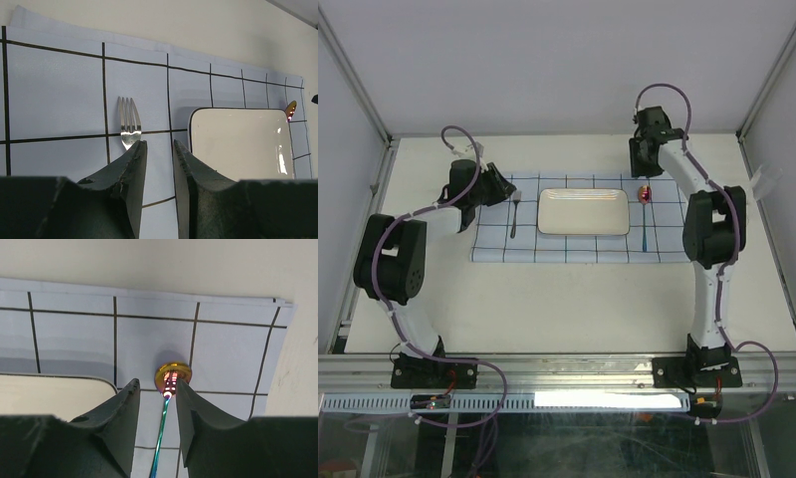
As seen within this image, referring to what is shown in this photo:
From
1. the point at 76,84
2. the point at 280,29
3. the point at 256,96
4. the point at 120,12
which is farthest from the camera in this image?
the point at 280,29

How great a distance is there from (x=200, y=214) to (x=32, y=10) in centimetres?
21.6

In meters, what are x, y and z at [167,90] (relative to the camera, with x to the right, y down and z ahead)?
(0.011, -0.040, 0.250)

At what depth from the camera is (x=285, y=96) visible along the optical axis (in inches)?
17.00

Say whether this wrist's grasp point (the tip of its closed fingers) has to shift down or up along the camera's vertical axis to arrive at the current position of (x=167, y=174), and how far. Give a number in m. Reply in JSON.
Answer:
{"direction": "down", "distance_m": 0.047}

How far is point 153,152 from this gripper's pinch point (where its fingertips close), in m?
0.083

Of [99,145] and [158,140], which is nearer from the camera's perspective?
[99,145]

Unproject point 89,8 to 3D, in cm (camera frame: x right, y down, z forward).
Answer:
(-7.4, -11.9, 20.4)

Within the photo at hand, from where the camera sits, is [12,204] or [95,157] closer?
[12,204]

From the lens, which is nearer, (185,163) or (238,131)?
(185,163)

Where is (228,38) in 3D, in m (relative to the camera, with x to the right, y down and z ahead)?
(0.120, -0.143, 0.334)

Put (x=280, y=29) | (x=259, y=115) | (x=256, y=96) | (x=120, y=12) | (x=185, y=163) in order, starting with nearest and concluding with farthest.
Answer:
(x=185, y=163) → (x=120, y=12) → (x=259, y=115) → (x=256, y=96) → (x=280, y=29)

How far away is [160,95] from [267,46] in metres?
0.305

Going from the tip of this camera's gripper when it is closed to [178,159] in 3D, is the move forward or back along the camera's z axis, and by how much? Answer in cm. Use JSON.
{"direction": "back", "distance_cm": 4.3}

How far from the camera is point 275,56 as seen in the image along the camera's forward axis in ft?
1.387

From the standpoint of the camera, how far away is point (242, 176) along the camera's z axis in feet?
1.005

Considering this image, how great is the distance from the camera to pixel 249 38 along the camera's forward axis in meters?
0.371

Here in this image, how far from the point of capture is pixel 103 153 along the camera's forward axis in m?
0.199

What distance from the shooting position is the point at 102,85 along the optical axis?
0.668ft

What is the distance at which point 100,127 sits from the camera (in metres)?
0.199

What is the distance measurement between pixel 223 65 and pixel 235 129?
0.105 metres

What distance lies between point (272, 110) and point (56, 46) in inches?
13.11

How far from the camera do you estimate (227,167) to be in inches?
11.32

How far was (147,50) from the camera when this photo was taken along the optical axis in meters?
0.237

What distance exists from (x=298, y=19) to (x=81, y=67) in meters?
0.594

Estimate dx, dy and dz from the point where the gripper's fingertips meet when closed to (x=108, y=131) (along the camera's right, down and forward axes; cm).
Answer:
(-5.3, -0.7, 5.4)

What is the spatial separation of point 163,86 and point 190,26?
111 millimetres
